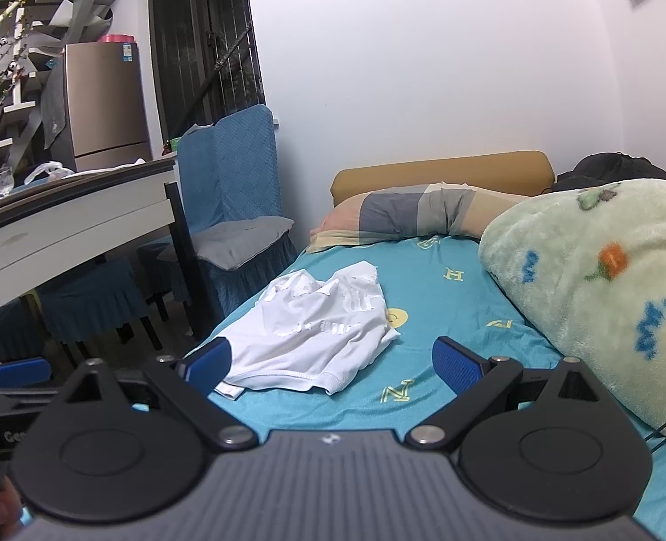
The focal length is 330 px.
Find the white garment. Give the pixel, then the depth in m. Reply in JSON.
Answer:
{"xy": [314, 329], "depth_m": 0.450}

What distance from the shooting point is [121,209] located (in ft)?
2.405

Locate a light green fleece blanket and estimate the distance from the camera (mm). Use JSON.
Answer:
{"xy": [592, 280], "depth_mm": 297}

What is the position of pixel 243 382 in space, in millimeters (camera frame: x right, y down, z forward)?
(-121, 151, 410)

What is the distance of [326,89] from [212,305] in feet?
3.203

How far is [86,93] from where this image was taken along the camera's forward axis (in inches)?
50.17

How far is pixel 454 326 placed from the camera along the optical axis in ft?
1.561

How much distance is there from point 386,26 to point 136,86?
1.606m

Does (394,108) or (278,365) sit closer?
(278,365)

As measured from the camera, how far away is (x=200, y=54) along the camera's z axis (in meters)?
1.462

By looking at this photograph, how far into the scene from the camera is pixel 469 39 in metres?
0.900

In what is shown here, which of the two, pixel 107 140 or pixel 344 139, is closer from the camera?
pixel 344 139

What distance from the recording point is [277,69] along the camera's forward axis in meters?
1.272

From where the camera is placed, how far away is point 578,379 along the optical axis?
0.232ft

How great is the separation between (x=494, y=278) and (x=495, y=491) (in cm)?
57.6

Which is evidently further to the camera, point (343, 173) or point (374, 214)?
point (343, 173)

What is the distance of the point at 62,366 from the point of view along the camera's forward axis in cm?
118.8

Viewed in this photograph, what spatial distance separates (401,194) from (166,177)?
2.300ft

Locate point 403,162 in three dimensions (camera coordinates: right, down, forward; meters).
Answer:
(0.277, -0.422, 1.209)
